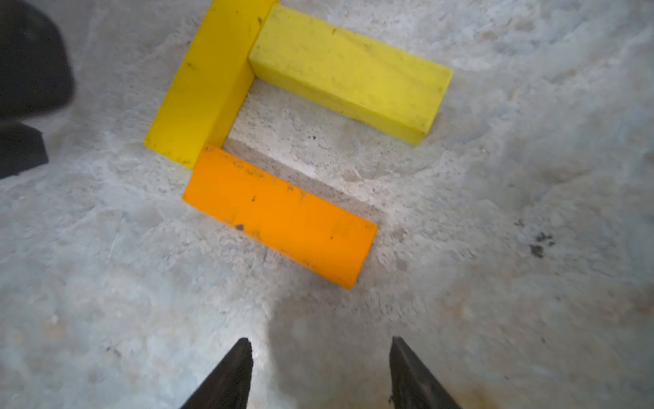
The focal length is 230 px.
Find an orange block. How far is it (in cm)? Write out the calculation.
Position in the image: (316, 233)
Endpoints: (192, 174), (364, 258)
Size in the image = √((364 - 192)² + (258 - 174)²) = 191 px
Physical size ≈ 8.6 cm
Distance from the camera = focal length · physical size / size in the image = 230 · 8.6 / 191 = 10.4 cm
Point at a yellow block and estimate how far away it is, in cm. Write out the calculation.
Position in the image: (378, 84)
Endpoints: (260, 33), (437, 109)
Size in the image = √((437 - 260)² + (109 - 33)²) = 193 px
Physical size ≈ 8.9 cm
Distance from the camera = focal length · physical size / size in the image = 230 · 8.9 / 193 = 10.6 cm
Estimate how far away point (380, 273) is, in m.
0.11
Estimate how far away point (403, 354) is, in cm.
8.1
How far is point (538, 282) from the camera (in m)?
0.10
